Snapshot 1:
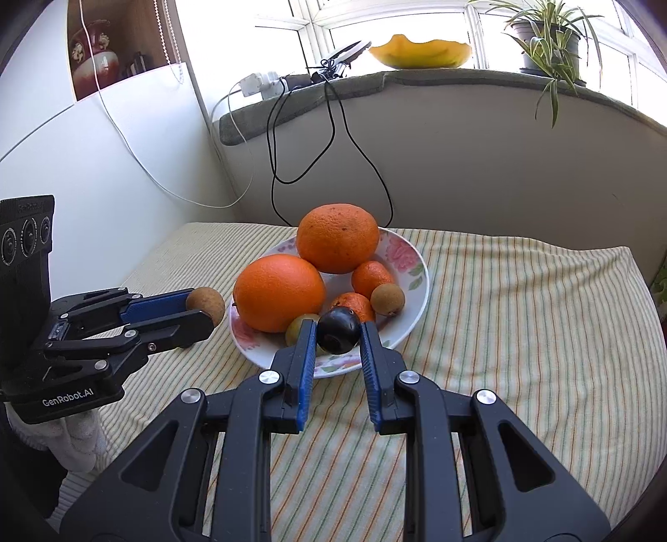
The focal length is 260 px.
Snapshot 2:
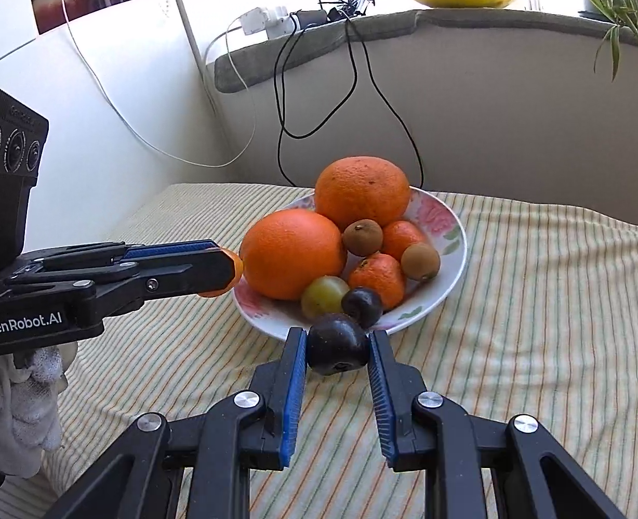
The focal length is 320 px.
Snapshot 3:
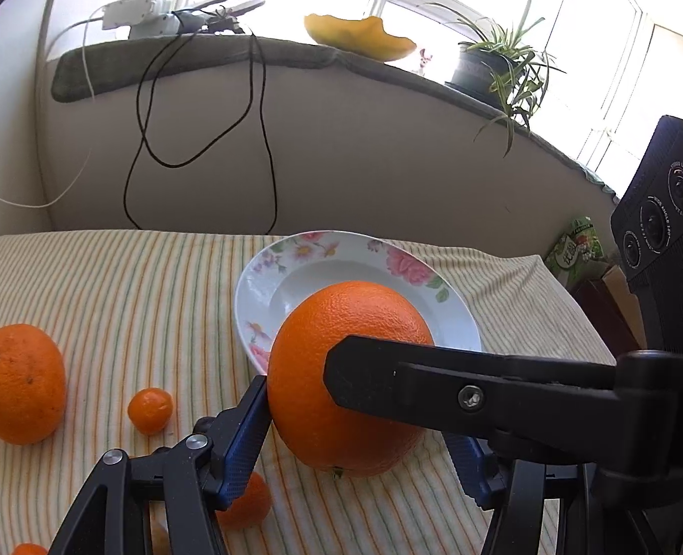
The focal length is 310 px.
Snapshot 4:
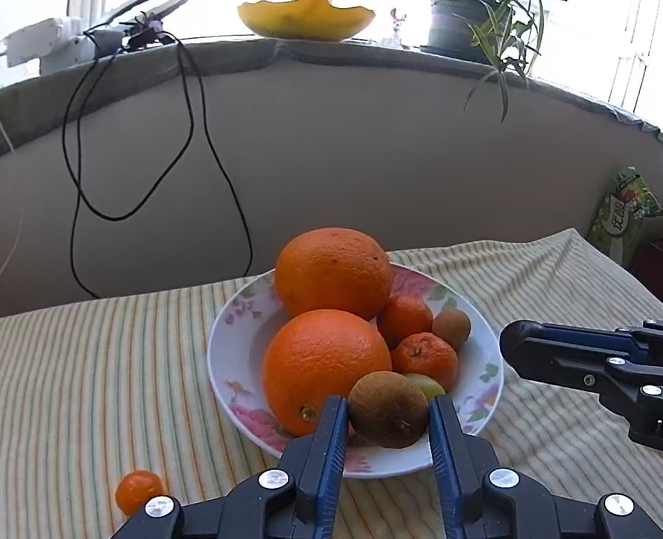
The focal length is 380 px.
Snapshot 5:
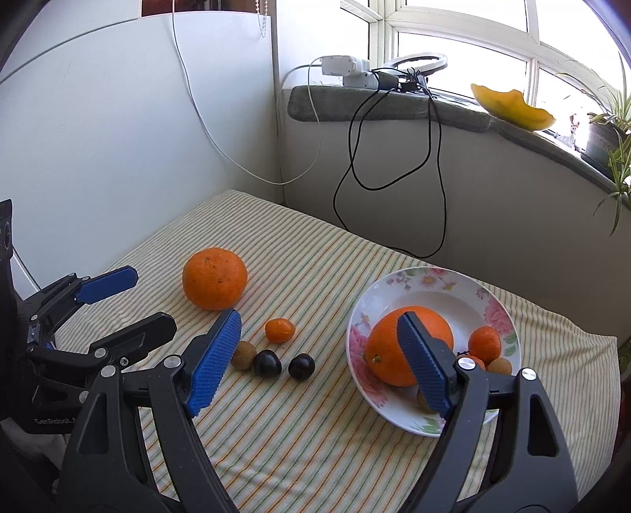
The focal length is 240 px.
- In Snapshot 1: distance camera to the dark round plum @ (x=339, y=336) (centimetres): 11.4
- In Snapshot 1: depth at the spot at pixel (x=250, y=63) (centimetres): 58.8
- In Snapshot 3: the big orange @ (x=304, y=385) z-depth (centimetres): 8.4
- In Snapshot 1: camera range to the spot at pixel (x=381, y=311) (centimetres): 18.0
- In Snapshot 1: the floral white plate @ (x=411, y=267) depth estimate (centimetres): 21.7
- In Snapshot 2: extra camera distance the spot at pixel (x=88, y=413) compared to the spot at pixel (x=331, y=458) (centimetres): 5.3
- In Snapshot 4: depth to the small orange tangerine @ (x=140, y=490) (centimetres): 14.6
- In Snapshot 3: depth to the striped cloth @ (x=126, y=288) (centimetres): 20.0
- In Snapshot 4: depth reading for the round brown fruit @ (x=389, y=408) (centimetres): 11.0
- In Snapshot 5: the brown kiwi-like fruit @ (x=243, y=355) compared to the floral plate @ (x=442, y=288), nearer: brown kiwi-like fruit
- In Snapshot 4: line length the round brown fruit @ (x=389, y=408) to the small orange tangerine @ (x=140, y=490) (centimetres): 13.5
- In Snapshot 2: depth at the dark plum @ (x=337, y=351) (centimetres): 11.1
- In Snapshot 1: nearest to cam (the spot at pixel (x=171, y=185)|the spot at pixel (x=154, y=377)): spot at pixel (x=154, y=377)
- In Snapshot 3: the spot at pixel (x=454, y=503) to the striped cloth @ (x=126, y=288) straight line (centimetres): 28.0
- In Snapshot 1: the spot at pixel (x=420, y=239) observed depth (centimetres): 28.5
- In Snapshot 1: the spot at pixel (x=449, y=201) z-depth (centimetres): 43.7
